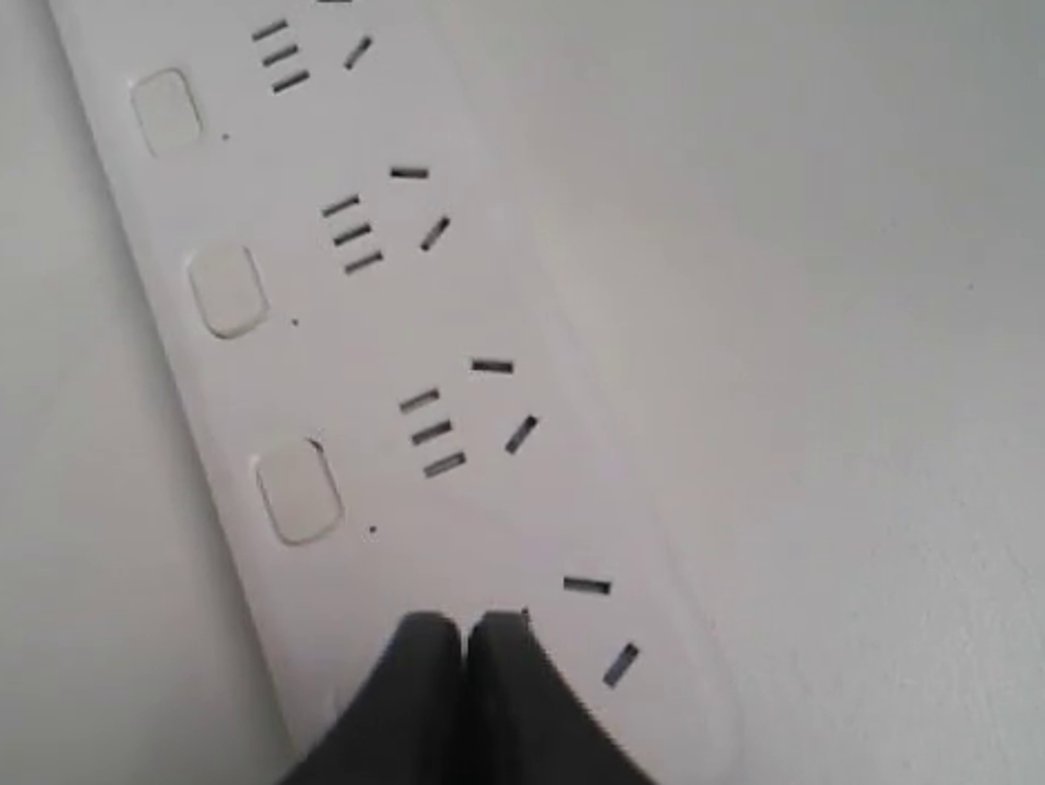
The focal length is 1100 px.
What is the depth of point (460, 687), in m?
0.100
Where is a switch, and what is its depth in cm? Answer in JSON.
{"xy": [295, 476], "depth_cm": 19.5}
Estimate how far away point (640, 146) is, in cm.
23.2
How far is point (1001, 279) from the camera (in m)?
0.212
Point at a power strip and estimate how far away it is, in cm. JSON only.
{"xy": [408, 453], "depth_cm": 19.3}
